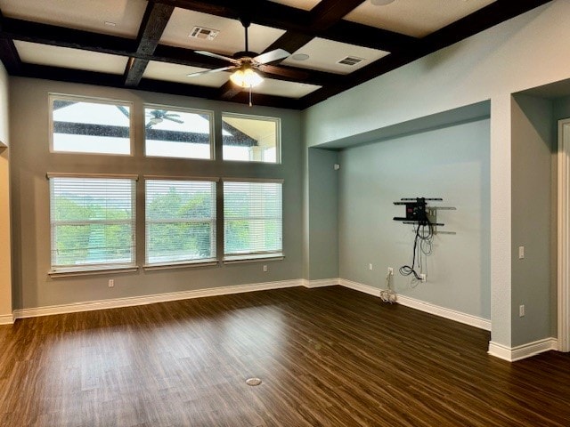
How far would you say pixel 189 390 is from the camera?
10.1 ft

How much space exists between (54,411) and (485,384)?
3454 millimetres

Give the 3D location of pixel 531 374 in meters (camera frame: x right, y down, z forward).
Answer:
(2.21, 1.44, 3.32)

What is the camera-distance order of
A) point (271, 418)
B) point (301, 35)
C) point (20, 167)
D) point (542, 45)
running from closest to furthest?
point (271, 418), point (542, 45), point (301, 35), point (20, 167)

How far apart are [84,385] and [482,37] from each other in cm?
500

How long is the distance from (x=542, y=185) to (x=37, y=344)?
5675 mm

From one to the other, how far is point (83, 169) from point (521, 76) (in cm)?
556

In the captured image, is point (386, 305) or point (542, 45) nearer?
point (542, 45)

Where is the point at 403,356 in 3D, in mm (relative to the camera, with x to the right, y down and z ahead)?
(1201, 1454, 3766)

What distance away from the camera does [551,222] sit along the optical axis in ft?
12.6

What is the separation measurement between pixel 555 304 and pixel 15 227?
6646mm

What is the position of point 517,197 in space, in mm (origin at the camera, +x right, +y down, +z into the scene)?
(2249, -160, 3588)

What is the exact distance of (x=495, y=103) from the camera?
145 inches

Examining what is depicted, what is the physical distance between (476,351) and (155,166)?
5.03 meters

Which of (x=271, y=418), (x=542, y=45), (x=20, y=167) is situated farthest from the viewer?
(x=20, y=167)

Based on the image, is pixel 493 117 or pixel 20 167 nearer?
pixel 493 117

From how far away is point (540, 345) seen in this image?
3783 mm

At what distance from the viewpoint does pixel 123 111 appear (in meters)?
5.73

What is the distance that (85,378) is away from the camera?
3.31 metres

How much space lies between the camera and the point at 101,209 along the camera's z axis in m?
5.55

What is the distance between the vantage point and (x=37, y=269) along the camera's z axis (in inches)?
204

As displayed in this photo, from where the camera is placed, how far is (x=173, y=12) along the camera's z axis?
360cm

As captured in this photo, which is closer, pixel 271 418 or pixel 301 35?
pixel 271 418
